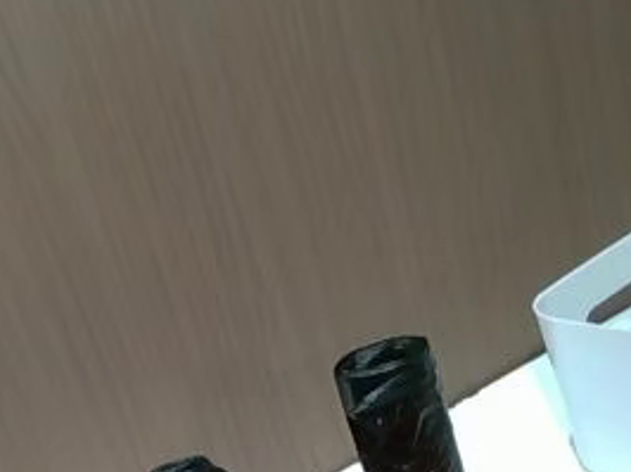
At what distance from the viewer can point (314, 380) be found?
653 mm

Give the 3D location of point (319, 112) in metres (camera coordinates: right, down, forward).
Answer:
(0.001, -0.080, 0.629)

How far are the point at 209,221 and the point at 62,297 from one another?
10.6 centimetres

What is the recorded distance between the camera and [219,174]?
23.42 inches

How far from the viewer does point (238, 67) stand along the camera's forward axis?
0.594 meters

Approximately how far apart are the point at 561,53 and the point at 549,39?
0.016 meters

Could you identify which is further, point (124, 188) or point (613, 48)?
point (613, 48)

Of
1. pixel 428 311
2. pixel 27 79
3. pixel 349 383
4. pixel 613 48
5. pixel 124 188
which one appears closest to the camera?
pixel 349 383

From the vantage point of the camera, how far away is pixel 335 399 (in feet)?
2.180

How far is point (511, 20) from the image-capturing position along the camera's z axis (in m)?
0.706

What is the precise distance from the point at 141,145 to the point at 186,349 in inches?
5.25

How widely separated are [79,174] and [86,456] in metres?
0.176

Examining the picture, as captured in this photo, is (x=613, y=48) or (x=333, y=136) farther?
(x=613, y=48)

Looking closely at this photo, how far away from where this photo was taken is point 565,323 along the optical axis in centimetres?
54.1

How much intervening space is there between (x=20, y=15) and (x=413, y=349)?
0.286 meters

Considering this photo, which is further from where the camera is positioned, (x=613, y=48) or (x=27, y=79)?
(x=613, y=48)

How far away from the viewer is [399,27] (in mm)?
655

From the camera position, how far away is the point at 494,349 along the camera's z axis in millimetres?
741

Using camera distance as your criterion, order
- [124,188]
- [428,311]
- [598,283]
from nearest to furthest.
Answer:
1. [124,188]
2. [598,283]
3. [428,311]

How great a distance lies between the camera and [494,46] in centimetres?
70.1

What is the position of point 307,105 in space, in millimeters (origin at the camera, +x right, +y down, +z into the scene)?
(-7, -84, 623)

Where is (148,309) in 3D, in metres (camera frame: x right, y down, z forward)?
(-0.106, 0.046, 0.579)

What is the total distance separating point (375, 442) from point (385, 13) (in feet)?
1.085
